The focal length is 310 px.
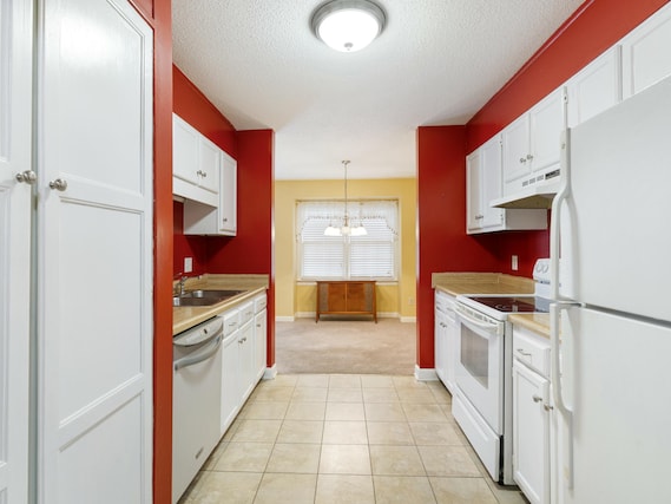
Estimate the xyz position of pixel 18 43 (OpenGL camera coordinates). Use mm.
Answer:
(-705, 464, -687)

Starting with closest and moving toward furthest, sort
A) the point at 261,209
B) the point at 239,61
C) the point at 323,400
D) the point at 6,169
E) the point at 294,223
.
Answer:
1. the point at 6,169
2. the point at 239,61
3. the point at 323,400
4. the point at 261,209
5. the point at 294,223

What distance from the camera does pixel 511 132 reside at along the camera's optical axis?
2.32 m

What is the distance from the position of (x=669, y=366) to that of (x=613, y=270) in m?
0.24

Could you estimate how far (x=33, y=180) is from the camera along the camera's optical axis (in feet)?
2.34

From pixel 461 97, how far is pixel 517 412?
2325mm

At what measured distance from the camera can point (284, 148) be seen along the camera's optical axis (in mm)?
3890

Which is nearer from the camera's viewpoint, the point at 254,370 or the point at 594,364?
the point at 594,364

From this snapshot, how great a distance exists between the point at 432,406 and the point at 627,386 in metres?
2.03

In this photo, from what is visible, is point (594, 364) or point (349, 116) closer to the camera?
point (594, 364)

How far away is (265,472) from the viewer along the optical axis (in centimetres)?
179

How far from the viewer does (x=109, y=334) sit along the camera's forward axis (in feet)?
3.13

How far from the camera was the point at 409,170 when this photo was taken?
5048 millimetres

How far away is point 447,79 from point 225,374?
260cm

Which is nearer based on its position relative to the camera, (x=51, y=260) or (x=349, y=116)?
(x=51, y=260)

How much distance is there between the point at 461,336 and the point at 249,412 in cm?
173

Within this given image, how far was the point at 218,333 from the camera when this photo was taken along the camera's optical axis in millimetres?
1795

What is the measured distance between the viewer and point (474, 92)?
8.31 feet

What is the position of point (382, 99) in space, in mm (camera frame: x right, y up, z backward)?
(391, 1271, -2615)

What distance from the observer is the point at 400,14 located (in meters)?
1.66

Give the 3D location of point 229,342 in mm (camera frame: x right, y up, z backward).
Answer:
(-712, -607, -2085)

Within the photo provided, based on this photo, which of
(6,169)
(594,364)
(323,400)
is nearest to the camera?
(6,169)

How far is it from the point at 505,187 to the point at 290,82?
1.81 m
